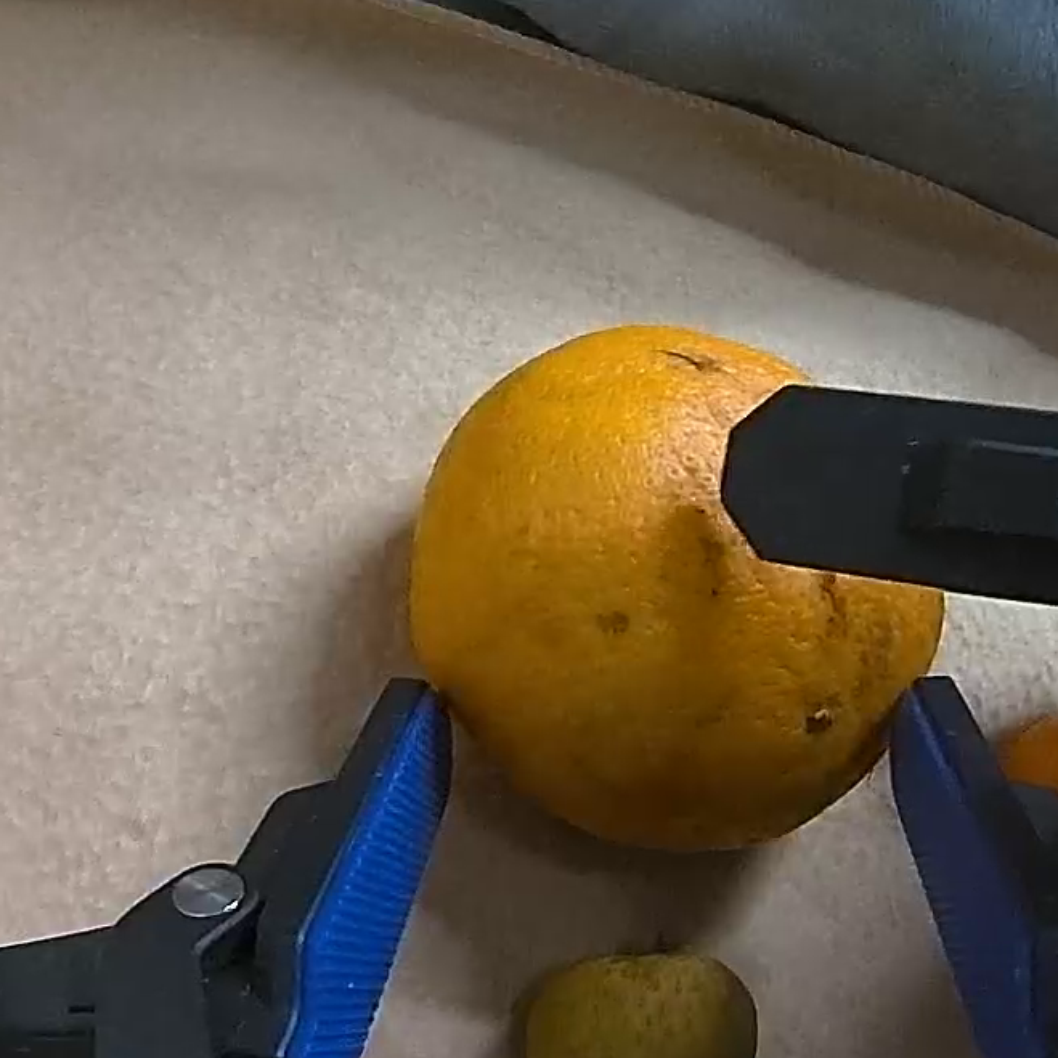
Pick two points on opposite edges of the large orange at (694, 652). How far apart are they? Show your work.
True span ≈ 6.6 cm
Opposite edges: (516, 371), (802, 821)
Apparent span = √((802 - 516)² + (821 - 371)²) = 533 px
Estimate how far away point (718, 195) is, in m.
0.22
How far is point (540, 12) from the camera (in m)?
0.20
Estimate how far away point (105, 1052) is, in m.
0.05
